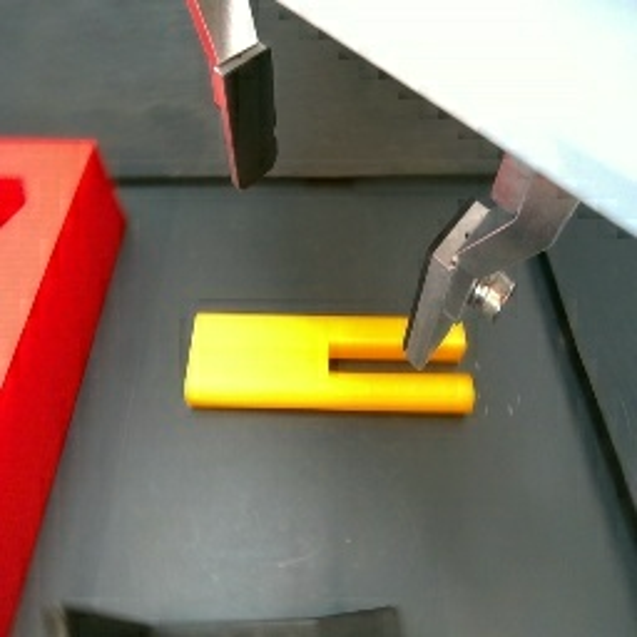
Query: Which of these two is further from the camera: the surface at <31, 444>, the surface at <252, 153>?
Result: the surface at <31, 444>
Query: 5cm — is the surface at <558, 222> closer than that to the camera?
Result: no
Query: distance camera the surface at <230, 376>
Result: 20.2cm
